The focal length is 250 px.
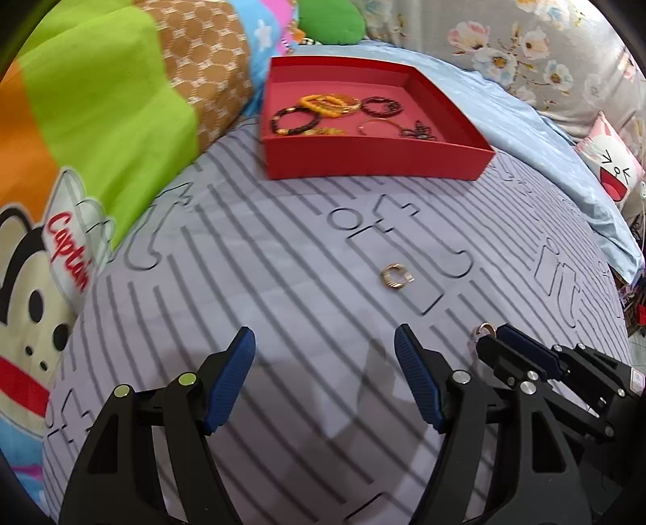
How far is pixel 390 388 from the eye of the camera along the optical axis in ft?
0.404

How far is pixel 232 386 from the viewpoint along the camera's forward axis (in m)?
0.084

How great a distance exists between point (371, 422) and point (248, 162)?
23.7 centimetres

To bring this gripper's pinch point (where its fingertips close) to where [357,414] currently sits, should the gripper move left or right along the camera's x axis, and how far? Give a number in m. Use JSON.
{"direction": "right", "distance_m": 0.019}

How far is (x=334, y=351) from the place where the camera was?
5.26 inches

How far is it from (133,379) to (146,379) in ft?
0.034

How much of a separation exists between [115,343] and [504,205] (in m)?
0.391

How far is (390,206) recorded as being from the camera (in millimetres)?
204

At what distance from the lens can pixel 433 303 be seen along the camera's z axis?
155 millimetres

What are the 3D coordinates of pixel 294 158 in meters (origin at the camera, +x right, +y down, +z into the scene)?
(-0.023, -0.088, 0.196)

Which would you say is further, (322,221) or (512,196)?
(512,196)

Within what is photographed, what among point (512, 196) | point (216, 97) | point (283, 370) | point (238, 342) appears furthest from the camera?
point (512, 196)

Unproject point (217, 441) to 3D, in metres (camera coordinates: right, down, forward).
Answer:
(-0.055, 0.093, 0.097)

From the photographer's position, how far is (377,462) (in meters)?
0.098

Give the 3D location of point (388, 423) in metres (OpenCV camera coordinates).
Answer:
(0.036, 0.087, 0.112)

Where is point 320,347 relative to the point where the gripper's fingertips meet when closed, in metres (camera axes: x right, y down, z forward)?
(-0.001, 0.012, 0.004)

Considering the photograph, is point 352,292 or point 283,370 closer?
point 283,370

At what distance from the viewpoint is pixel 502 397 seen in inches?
2.49

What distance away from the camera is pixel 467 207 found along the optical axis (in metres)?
0.217

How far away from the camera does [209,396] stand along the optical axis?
6.8 centimetres

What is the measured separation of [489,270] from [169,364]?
0.242m

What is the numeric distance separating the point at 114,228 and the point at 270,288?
6.23 inches

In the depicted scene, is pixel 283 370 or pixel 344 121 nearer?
pixel 283 370

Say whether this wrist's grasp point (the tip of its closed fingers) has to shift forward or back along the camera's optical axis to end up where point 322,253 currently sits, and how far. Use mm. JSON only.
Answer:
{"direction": "forward", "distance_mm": 39}

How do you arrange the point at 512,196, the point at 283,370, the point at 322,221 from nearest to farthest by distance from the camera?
the point at 283,370 → the point at 322,221 → the point at 512,196

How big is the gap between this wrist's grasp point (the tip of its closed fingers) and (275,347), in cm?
2.9

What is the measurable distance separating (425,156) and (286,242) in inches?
6.12
